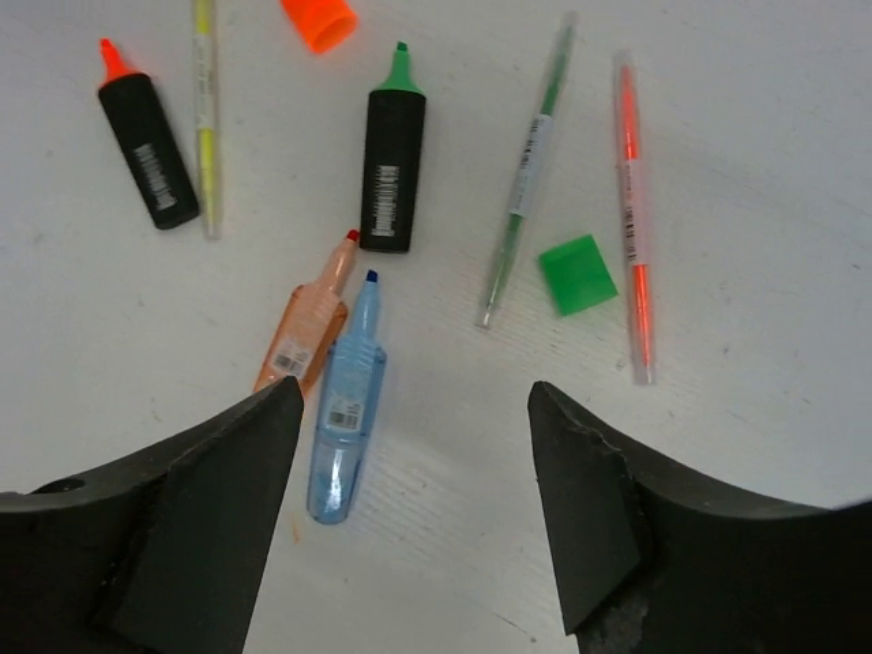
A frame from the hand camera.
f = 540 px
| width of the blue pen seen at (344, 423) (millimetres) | 26 |
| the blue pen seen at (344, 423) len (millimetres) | 115 |
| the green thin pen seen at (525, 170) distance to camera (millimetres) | 246 |
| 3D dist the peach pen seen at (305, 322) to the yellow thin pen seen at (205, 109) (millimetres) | 118 |
